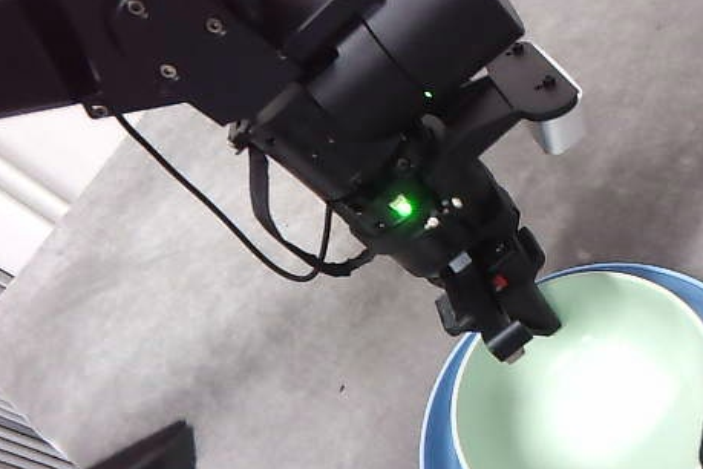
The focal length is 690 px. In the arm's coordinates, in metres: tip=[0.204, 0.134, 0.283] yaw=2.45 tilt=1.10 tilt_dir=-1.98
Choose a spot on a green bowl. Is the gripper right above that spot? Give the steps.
Green bowl: at (576, 437)
Spot straight below the gripper: below the picture
Gap right in the picture ≈ -0.049 m
Gap up in the picture ≈ 0.110 m
Picture right, in the arm's axes = (cos(yaw), sin(yaw)) = (cos(2.45), sin(2.45)) = (-0.770, 0.638)
Picture up, in the arm's axes = (-sin(yaw), cos(yaw)) = (-0.638, -0.770)
Move = gap right * picture right + gap up * picture up = -0.049 * (-0.770, 0.638) + 0.110 * (-0.638, -0.770) = (-0.032, -0.116) m
Target = tip + move = (0.204, 0.134) + (-0.032, -0.116) = (0.172, 0.018) m
Distance to move = sqrt((-0.032)^2 + (-0.116)^2) = 0.120 m
Lined up (within 0.02 m)? 0.120 >= 0.02, so no
